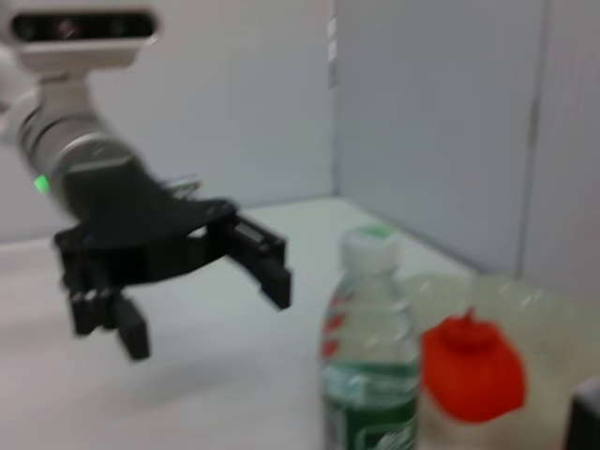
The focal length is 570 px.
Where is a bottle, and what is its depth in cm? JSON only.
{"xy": [369, 342], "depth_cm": 31.3}
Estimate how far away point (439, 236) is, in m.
0.739
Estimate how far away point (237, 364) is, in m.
0.506
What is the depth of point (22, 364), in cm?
50.9
